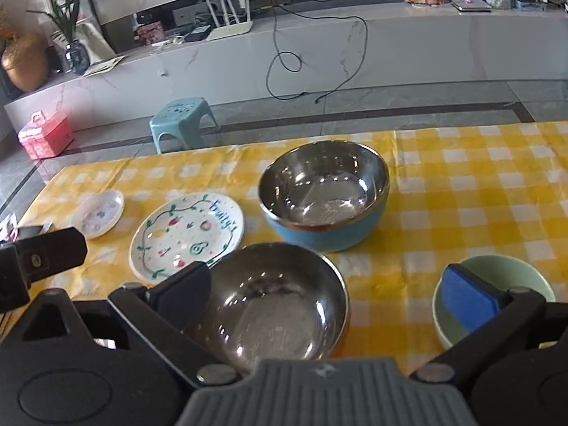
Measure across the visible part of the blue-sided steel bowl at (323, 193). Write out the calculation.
Actual span ≈ 12.2 cm
Edges: (259, 196), (388, 196)
Span in pixels = 388 − 259 = 129 px
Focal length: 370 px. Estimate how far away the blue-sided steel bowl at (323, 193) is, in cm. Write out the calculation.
Depth = focal length × actual span ÷ span in pixels = 370 × 12.2 ÷ 129 = 35.0 cm
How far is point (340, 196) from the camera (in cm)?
38.0
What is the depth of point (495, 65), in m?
1.42
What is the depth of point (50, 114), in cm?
162.7
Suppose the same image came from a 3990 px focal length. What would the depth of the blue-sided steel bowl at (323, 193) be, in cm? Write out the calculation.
Depth = focal length × actual span ÷ span in pixels = 3990 × 12.2 ÷ 129 = 377.3 cm
